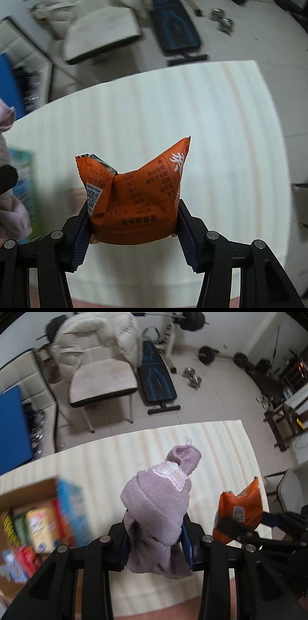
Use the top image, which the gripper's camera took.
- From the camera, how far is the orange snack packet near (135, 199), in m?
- 0.089 meters.
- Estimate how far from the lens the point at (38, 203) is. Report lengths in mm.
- 291 millimeters.
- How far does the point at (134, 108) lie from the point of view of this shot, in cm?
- 28.4 centimeters.
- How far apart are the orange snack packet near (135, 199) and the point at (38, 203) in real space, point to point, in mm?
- 324 millimeters.
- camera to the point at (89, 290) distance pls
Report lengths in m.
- 0.255 meters.
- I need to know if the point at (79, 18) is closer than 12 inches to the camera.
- Nope.
